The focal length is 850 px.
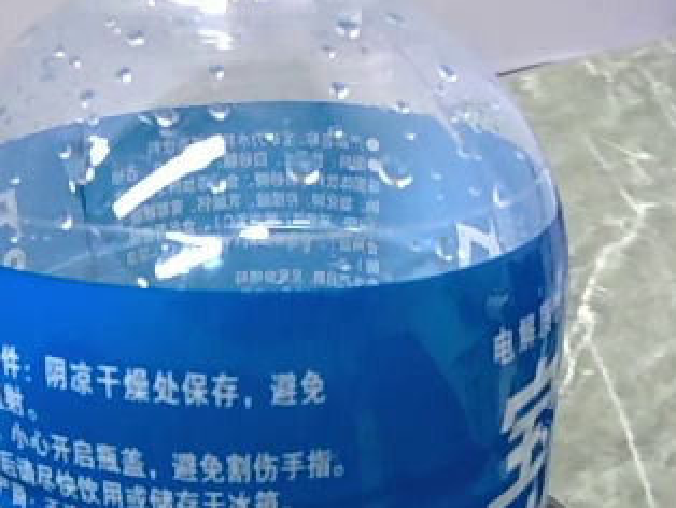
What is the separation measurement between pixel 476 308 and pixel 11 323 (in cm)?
3.5

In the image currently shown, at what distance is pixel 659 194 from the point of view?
74.1cm

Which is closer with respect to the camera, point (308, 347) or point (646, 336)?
point (308, 347)

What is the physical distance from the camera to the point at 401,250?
2.50 inches

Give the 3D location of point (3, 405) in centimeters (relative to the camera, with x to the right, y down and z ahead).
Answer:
(-2.6, 1.2, 6.4)

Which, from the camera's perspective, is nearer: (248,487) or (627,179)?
(248,487)

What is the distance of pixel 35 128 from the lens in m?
0.071

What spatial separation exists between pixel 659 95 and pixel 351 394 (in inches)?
33.58

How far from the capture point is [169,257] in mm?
61

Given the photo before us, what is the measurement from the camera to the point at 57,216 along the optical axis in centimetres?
6.4

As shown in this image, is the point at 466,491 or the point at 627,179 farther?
the point at 627,179

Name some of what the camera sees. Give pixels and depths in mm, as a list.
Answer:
- bottle (242, 401): 60 mm

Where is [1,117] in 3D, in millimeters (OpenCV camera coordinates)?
(-29, -11, 73)

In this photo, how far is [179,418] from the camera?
0.197 ft

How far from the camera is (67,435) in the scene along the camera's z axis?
0.062m

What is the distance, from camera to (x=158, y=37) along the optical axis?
7.4 cm
